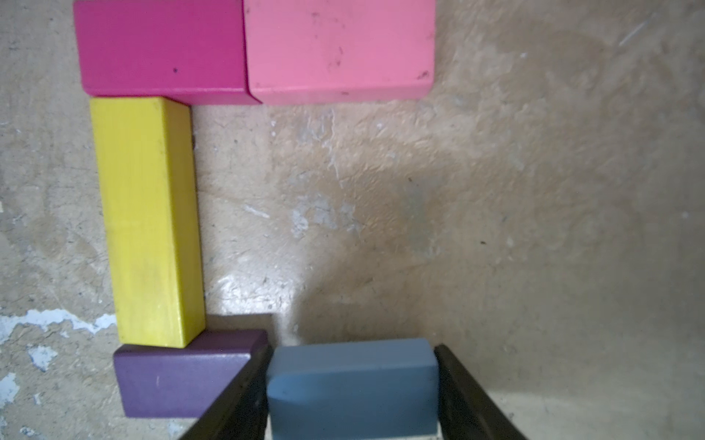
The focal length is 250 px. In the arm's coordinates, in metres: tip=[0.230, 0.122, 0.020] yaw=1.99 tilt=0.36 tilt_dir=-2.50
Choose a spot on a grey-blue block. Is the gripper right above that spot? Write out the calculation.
Grey-blue block: at (351, 384)
Where the gripper would land: (352, 360)
Gap right in the image ≈ 0.001 m
Gap up in the image ≈ 0.003 m
Image right, in the arm's axes = (cos(yaw), sin(yaw)) = (cos(1.99), sin(1.99)) = (-0.407, 0.913)
Image up, in the arm's axes = (-sin(yaw), cos(yaw)) = (-0.913, -0.407)
Move = gap right × image right + gap up × image up = 0.001 × (-0.407, 0.913) + 0.003 × (-0.913, -0.407) = (-0.003, 0.000) m
Goal = tip + move = (0.230, 0.122) + (-0.003, 0.000) = (0.227, 0.122) m
Distance to move = √((-0.003)² + 0.000²) = 0.003 m
Lined up (within 0.02 m)? 0.003 < 0.02, so yes
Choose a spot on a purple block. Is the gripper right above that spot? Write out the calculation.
Purple block: at (179, 377)
Where the gripper would land: (352, 360)
Gap right in the image ≈ -0.070 m
Gap up in the image ≈ -0.009 m
Image right, in the arm's axes = (cos(yaw), sin(yaw)) = (cos(1.99), sin(1.99)) = (-0.407, 0.913)
Image up, in the arm's axes = (-sin(yaw), cos(yaw)) = (-0.913, -0.407)
Move = gap right × image right + gap up × image up = -0.070 × (-0.407, 0.913) + (-0.009) × (-0.913, -0.407) = (0.037, -0.060) m
Goal = tip + move = (0.230, 0.122) + (0.037, -0.060) = (0.267, 0.062) m
Distance to move = √(0.037² + (-0.060)²) = 0.070 m
Lined up (within 0.02 m)? 0.070 ≥ 0.02, so no
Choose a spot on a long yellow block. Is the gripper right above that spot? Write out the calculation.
Long yellow block: at (149, 221)
Where the gripper would land: (352, 360)
Gap right in the image ≈ -0.077 m
Gap up in the image ≈ 0.049 m
Image right, in the arm's axes = (cos(yaw), sin(yaw)) = (cos(1.99), sin(1.99)) = (-0.407, 0.913)
Image up, in the arm's axes = (-sin(yaw), cos(yaw)) = (-0.913, -0.407)
Move = gap right × image right + gap up × image up = -0.077 × (-0.407, 0.913) + 0.049 × (-0.913, -0.407) = (-0.013, -0.090) m
Goal = tip + move = (0.230, 0.122) + (-0.013, -0.090) = (0.217, 0.032) m
Distance to move = √((-0.013)² + (-0.090)²) = 0.091 m
Lined up (within 0.02 m)? 0.091 ≥ 0.02, so no
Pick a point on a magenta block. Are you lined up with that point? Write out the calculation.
Magenta block: at (160, 50)
Where the gripper would land: (352, 360)
Gap right in the image ≈ -0.064 m
Gap up in the image ≈ 0.104 m
Image right, in the arm's axes = (cos(yaw), sin(yaw)) = (cos(1.99), sin(1.99)) = (-0.407, 0.913)
Image up, in the arm's axes = (-sin(yaw), cos(yaw)) = (-0.913, -0.407)
Move = gap right × image right + gap up × image up = -0.064 × (-0.407, 0.913) + 0.104 × (-0.913, -0.407) = (-0.069, -0.101) m
Goal = tip + move = (0.230, 0.122) + (-0.069, -0.101) = (0.161, 0.021) m
Distance to move = √((-0.069)² + (-0.101)²) = 0.122 m
Lined up (within 0.02 m)? 0.122 ≥ 0.02, so no
